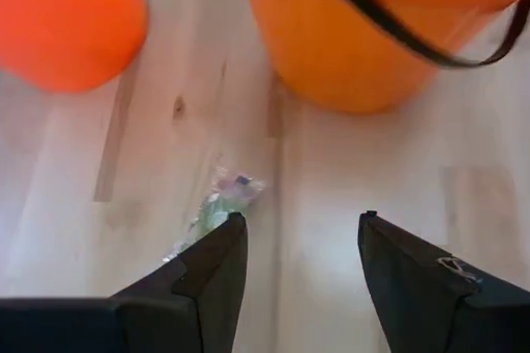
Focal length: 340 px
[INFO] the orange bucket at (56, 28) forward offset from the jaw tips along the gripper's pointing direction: 104 millimeters
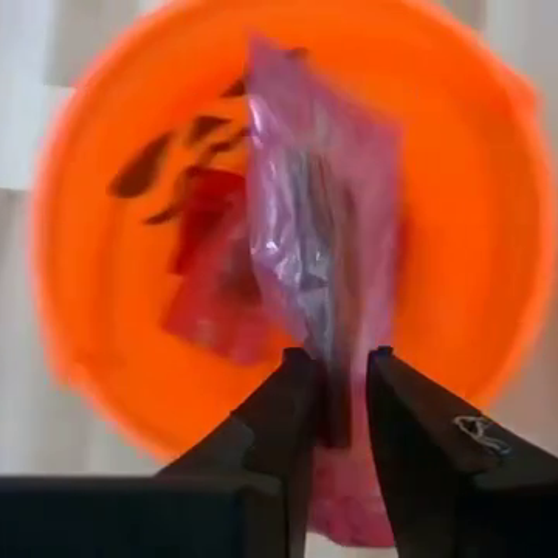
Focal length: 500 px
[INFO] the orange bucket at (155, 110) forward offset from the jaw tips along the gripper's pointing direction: 80 millimeters
